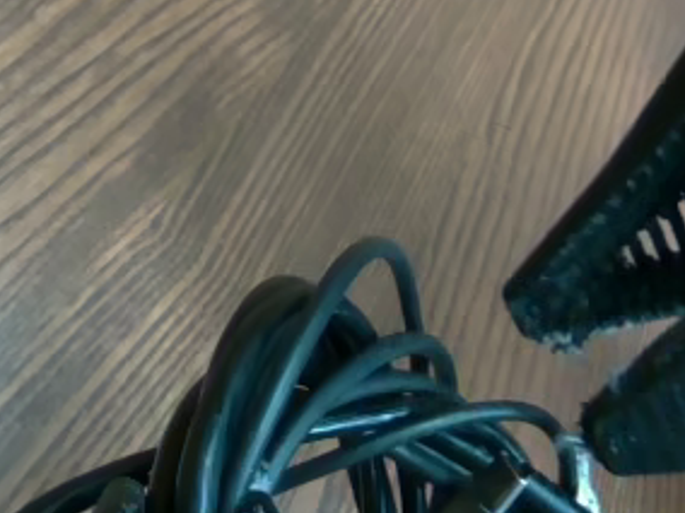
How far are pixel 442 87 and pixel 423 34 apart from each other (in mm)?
27

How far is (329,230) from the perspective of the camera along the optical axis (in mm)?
298

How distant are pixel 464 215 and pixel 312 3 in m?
0.112

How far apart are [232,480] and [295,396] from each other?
0.023 m

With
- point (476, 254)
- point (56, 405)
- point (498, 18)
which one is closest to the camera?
point (56, 405)

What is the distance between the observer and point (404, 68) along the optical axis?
360 millimetres

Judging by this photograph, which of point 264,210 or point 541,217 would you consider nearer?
point 264,210

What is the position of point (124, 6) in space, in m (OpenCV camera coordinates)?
(-0.077, -0.088, 0.266)

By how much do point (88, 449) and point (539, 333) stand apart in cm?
12.3

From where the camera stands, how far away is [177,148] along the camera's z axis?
26.3 cm

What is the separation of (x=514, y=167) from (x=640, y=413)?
26.4cm

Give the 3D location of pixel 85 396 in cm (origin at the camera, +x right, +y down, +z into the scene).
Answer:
(-7.3, 4.0, 21.4)

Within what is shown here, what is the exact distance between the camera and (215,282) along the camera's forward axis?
25.6 cm

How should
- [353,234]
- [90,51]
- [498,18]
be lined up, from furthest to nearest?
[498,18]
[353,234]
[90,51]

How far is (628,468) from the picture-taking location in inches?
5.65

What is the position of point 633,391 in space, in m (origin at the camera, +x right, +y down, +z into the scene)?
(0.046, 0.022, 0.137)

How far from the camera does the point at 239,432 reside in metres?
0.102

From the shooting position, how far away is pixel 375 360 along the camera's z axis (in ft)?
0.434

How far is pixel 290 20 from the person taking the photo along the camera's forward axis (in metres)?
0.320

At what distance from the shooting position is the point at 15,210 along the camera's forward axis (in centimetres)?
21.7

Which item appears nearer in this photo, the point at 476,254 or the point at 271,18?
the point at 271,18

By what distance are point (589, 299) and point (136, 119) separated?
15.4 cm
